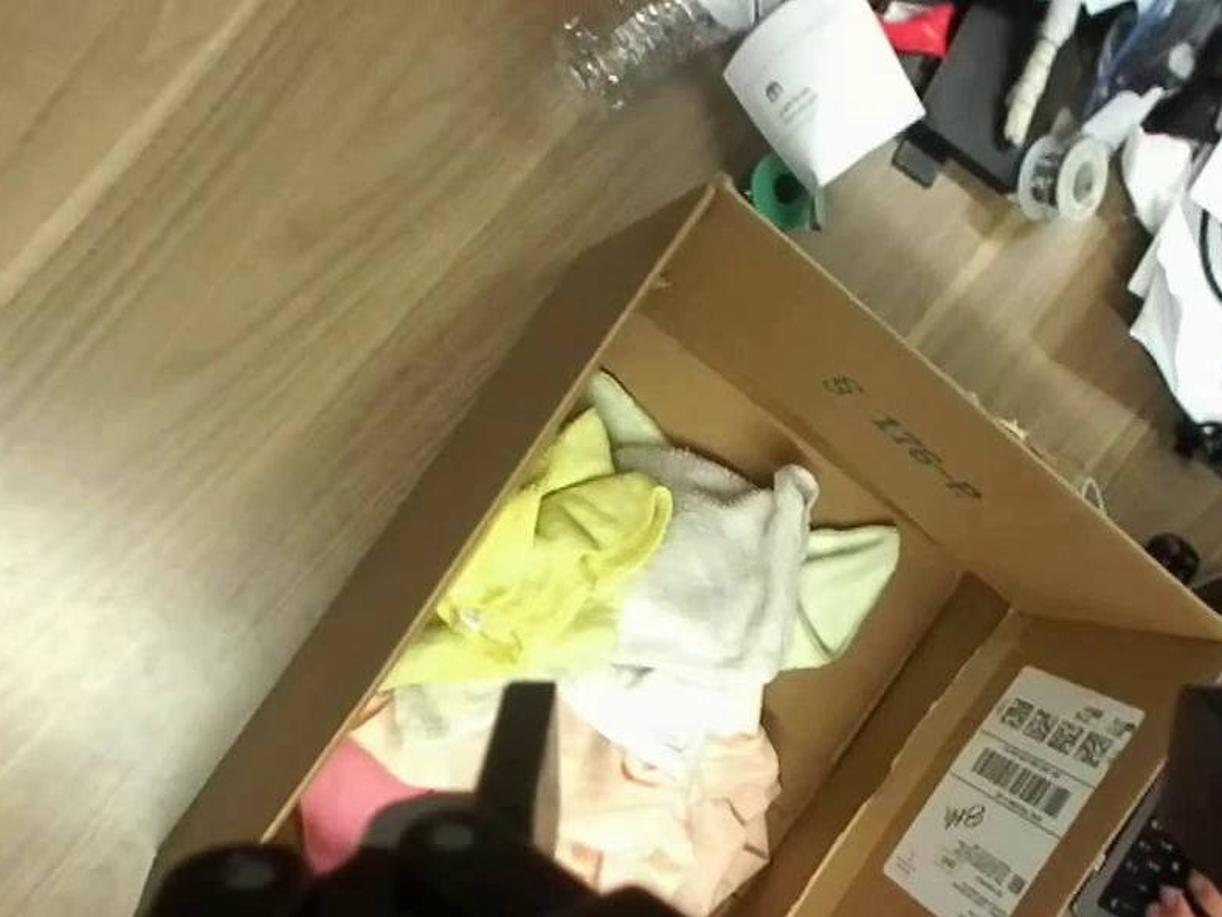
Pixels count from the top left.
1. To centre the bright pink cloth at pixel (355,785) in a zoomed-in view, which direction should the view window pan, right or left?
left
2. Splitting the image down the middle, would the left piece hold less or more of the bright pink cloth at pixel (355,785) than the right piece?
more
